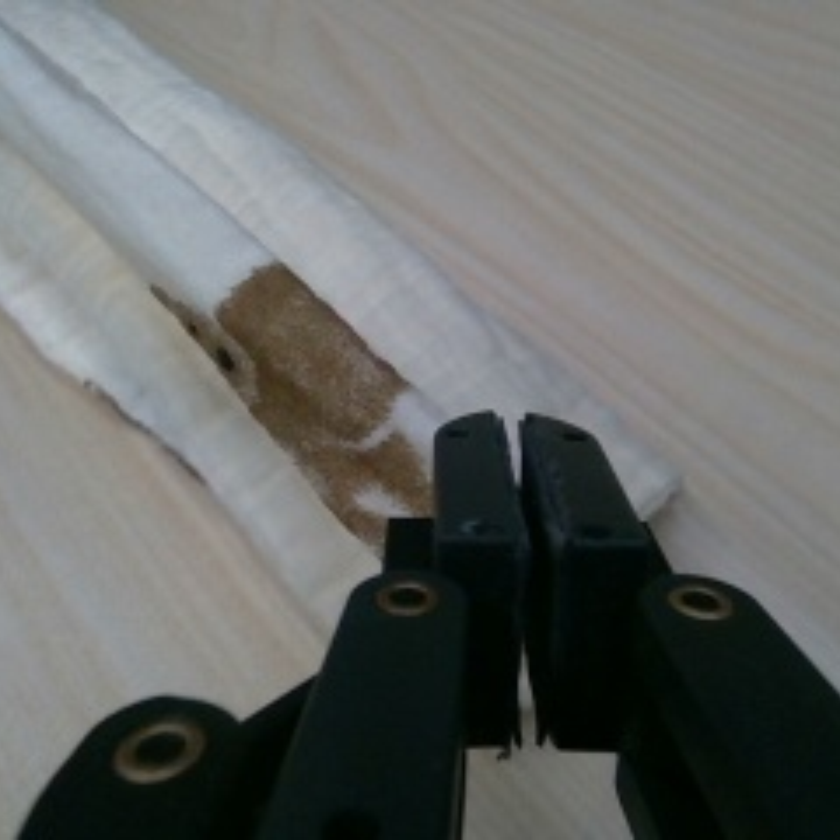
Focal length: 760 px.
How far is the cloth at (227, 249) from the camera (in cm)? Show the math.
Real span ~ 7.2 cm
Edge pixels: (98, 395), (307, 160)
Span in pixels = sqrt((307 - 98)**2 + (395 - 160)**2) = 314 px
Distance = focal length * real span / span in pixels = 760 * 7.2 / 314 = 17.4 cm
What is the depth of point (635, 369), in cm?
17.3
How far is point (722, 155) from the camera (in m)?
0.210
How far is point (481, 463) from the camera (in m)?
0.090
